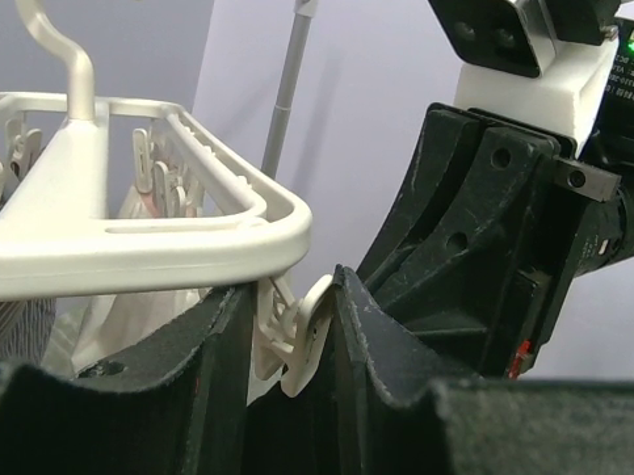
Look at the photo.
The distance from the camera to point (621, 416) is 32 millimetres.
The distance from the camera to point (377, 51) is 790 millimetres.
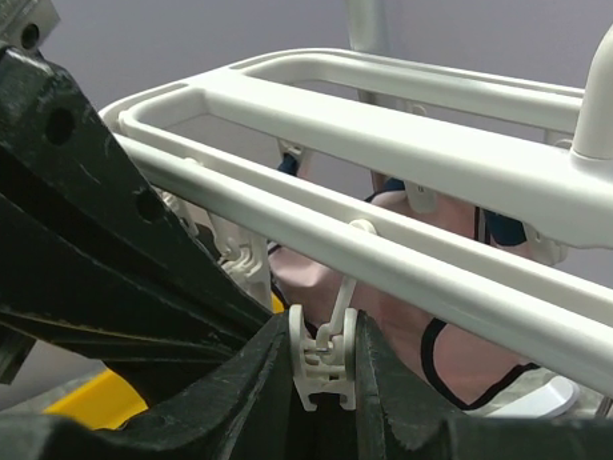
The distance from the camera to point (156, 292) is 141 millimetres.
The distance from the camera to point (97, 206) is 123 millimetres.
